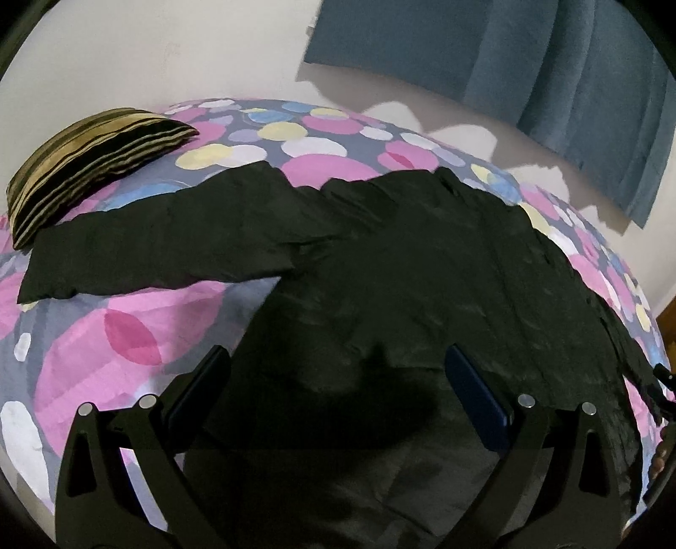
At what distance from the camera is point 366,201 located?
0.316 meters

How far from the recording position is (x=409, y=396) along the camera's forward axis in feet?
0.499

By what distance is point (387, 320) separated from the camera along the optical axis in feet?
0.646

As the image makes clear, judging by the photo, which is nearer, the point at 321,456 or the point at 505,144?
the point at 321,456

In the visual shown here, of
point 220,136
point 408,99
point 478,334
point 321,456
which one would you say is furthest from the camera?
point 408,99

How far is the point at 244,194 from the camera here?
248mm

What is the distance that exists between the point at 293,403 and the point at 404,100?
2.775 feet

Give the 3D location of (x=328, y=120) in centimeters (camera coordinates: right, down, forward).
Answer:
(-2.6, -38.3, 57.2)

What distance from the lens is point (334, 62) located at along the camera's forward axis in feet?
1.842

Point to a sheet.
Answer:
(106, 338)

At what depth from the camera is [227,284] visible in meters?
0.211

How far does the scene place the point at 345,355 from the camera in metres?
0.170

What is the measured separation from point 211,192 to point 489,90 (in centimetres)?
75.6

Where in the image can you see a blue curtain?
[528,72]

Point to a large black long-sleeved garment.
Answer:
(423, 262)

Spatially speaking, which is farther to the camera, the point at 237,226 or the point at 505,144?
the point at 505,144

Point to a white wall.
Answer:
(169, 47)

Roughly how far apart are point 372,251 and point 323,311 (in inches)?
3.34

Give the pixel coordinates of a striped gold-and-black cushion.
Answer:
(85,161)

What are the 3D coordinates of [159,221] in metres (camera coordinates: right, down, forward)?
(-0.192, -0.057, 0.227)

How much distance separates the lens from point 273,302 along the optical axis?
19.6 cm

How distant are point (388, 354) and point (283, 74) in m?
0.881
